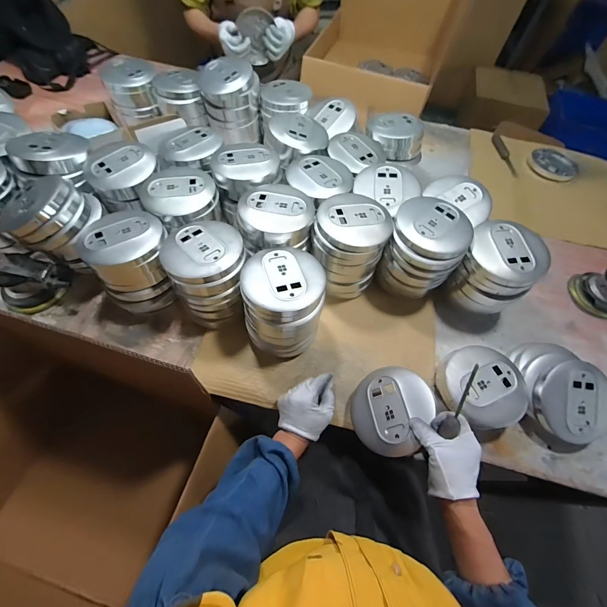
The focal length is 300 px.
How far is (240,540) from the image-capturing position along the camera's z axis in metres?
0.334

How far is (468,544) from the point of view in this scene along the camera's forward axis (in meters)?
0.360

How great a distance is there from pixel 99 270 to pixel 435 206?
1.952ft

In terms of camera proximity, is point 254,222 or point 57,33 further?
point 57,33

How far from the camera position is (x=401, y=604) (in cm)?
24.6

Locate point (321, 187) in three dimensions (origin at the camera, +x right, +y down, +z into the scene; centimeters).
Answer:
(3.4, -22.5, 59.0)

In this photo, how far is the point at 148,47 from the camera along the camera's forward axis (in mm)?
1519

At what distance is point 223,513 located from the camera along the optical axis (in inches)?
13.99

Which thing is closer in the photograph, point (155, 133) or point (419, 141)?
point (155, 133)

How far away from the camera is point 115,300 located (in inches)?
22.03

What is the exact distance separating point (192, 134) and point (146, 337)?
442 mm

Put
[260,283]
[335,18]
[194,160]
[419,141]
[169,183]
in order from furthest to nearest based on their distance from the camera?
[335,18] → [419,141] → [194,160] → [169,183] → [260,283]

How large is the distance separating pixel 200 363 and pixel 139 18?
5.906 feet

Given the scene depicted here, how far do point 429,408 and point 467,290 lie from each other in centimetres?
25.4

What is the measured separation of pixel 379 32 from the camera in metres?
1.223

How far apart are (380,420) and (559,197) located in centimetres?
93.8

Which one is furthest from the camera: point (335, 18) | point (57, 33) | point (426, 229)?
point (335, 18)

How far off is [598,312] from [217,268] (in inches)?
32.06

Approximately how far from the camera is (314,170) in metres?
0.616

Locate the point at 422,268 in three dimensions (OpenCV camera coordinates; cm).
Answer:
(20.8, -6.1, 53.0)

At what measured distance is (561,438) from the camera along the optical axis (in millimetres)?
508

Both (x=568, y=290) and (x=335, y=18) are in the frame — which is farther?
(x=335, y=18)

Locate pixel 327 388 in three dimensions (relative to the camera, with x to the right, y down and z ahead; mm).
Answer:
(41, 147, 520)
